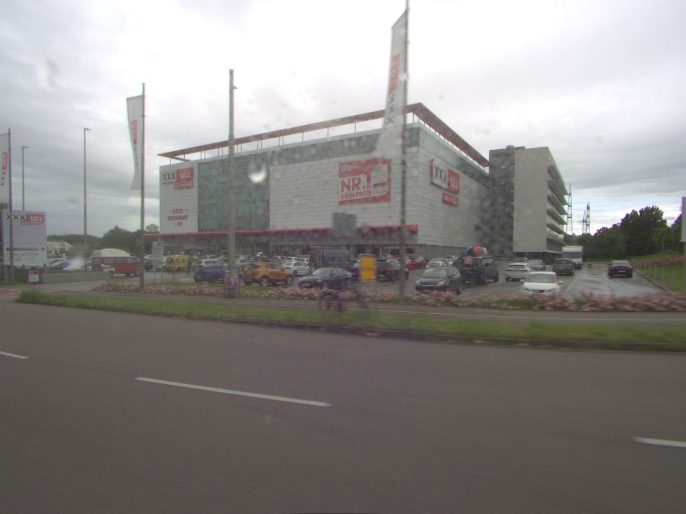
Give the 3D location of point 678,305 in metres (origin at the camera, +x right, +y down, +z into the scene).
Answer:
(9.43, 1.31, 12.11)

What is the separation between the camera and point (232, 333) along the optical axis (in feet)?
33.0

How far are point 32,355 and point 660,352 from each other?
1123 centimetres

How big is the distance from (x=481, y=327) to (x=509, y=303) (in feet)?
15.4

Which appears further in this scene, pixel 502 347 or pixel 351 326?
pixel 351 326

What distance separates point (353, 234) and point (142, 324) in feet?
21.1

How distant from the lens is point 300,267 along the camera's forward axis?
40.8 metres

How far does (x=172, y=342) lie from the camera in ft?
28.9

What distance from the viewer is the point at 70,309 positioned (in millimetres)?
15585

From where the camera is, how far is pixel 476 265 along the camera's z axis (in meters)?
30.7

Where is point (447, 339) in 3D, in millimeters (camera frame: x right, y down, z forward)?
(2260, 1715, 9162)

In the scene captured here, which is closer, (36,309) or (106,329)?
(106,329)

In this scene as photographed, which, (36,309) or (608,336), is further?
(36,309)

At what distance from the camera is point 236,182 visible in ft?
62.5

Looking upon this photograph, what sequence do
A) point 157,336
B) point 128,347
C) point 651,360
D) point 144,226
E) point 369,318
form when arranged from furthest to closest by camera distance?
point 144,226 → point 369,318 → point 157,336 → point 128,347 → point 651,360

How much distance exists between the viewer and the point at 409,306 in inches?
565

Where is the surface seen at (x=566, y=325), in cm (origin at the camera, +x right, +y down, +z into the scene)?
(524, 155, 1001)

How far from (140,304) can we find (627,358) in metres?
14.9

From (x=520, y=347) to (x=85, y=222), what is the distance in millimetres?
41606

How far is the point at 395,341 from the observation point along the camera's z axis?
9.17 meters

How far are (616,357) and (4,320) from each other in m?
15.5

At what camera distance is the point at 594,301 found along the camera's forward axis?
12564 mm

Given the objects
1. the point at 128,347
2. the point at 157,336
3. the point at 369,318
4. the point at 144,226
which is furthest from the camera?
the point at 144,226
